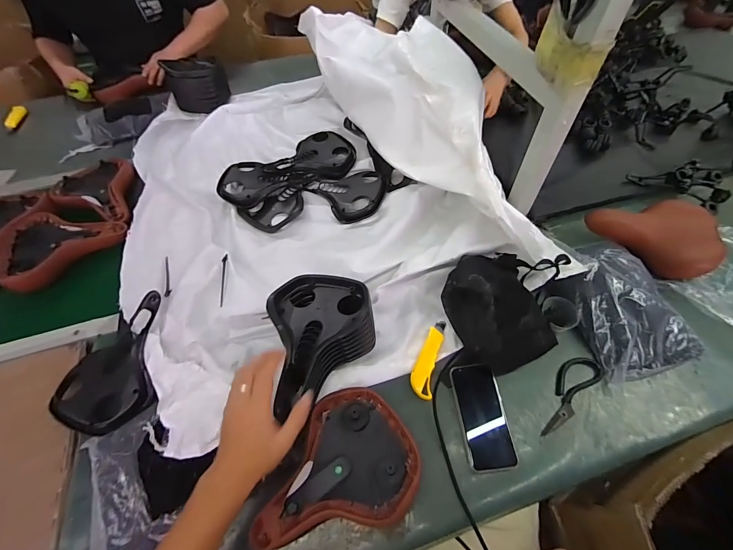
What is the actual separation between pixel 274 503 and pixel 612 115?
1222mm

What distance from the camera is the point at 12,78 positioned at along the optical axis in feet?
4.107

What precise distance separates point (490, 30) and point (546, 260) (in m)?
0.607

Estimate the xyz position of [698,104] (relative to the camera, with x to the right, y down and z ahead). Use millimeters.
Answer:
(966, -498, 929)

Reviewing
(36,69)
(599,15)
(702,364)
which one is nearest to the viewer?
(599,15)

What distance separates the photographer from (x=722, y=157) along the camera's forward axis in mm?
857

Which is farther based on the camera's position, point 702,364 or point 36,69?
point 36,69

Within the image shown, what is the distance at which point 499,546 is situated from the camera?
1.672 ft

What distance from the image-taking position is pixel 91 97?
1.142 m

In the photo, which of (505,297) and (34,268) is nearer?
(505,297)

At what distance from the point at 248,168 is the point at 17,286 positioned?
55.6cm

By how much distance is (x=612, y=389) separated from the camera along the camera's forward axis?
57.3 centimetres

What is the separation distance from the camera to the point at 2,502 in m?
0.656

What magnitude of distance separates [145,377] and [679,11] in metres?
2.308

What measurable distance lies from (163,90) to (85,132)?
309mm

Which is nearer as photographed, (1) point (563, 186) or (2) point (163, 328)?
(2) point (163, 328)

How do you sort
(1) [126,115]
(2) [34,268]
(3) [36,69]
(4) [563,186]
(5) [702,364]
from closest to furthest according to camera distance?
(5) [702,364]
(2) [34,268]
(4) [563,186]
(1) [126,115]
(3) [36,69]

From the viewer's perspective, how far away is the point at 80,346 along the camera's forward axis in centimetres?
68.1

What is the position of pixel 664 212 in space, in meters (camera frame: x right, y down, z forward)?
(0.609, -0.129, 0.659)

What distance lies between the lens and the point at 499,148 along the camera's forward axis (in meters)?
0.982

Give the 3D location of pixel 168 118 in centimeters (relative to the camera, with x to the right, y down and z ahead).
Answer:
(-60.1, -47.5, 101.1)

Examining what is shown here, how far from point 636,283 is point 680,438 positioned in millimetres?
265

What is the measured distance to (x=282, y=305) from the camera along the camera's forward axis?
0.577 meters
